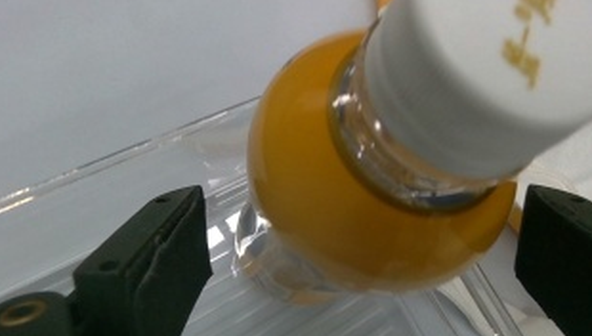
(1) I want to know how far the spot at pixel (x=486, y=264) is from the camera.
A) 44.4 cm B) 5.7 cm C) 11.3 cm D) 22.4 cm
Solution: D
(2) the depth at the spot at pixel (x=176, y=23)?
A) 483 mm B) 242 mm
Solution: B
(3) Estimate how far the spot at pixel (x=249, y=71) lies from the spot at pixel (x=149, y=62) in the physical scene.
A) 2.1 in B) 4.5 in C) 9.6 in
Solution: A
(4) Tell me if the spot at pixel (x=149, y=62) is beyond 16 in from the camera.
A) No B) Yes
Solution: A
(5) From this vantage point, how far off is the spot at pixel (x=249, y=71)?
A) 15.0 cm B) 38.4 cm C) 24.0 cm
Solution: C
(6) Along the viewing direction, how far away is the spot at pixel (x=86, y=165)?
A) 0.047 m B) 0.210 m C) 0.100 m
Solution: B
